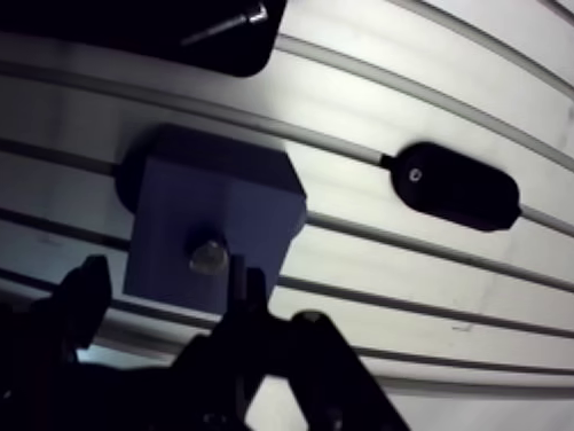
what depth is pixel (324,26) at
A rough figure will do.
9 inches or so.

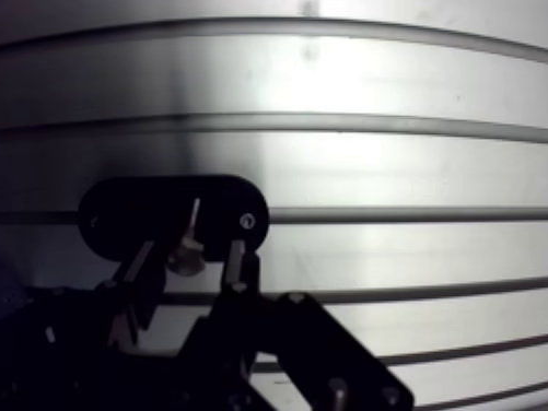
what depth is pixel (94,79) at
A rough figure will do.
8 inches or so.

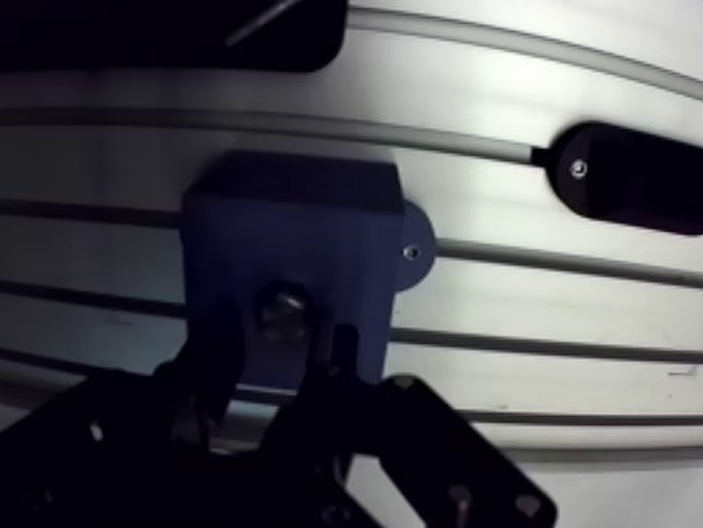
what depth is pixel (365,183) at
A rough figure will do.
8 inches or so.

